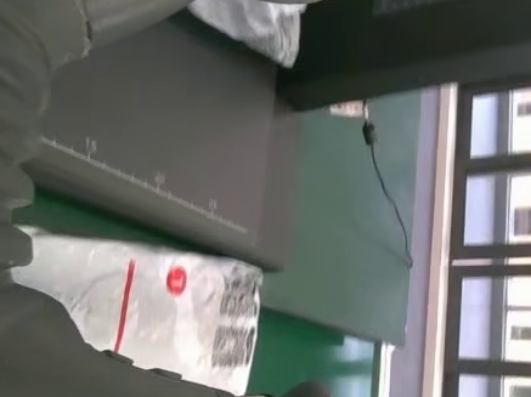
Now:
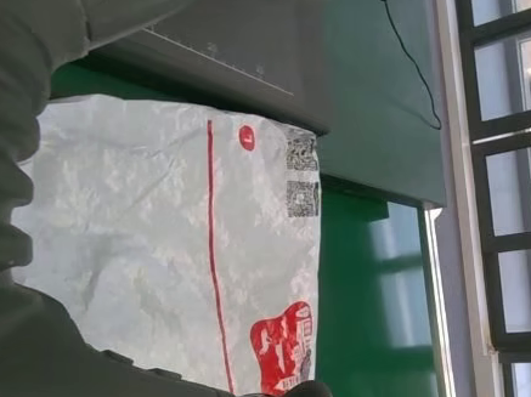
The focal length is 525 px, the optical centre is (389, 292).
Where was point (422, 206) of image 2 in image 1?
[378, 342]
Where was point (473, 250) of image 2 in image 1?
[435, 364]
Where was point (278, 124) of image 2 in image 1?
[219, 263]
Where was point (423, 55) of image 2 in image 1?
[404, 193]
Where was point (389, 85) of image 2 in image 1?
[362, 221]
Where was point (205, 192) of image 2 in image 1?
[112, 337]
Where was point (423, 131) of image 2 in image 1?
[391, 267]
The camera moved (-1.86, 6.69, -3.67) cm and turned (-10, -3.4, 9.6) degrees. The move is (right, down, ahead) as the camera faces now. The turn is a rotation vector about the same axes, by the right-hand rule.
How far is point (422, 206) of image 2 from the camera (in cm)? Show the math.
Same point in image 1: (378, 342)
Lens distortion: small
With the camera's turn undone = (378, 342) rotated by (10, 3.4, -9.6) degrees = (410, 249)
Parallax in y = 249 - 206 = 43 px
Pixels from centre = 249 - 292 = -43 px
Depth = (focal length × move down - pixels from centre × move ahead) / parallax = (525 × 6.69 - (-43) × (-3.67)) / 43 = (3512.25 - 157.81) / 43 = 3354.44 / 43 = 78.0 cm
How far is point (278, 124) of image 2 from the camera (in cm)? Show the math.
Same point in image 1: (219, 263)
Lens distortion: small
With the camera's turn undone = (219, 263) rotated by (10, 3.4, -9.6) degrees = (240, 198)
Parallax in y = 198 - 124 = 74 px
Pixels from centre = 198 - 292 = -94 px
Depth = (focal length × move down - pixels from centre × move ahead) / parallax = (525 × 6.69 - (-94) × (-3.67)) / 74 = (3512.25 - 344.98) / 74 = 3167.27 / 74 = 42.8 cm
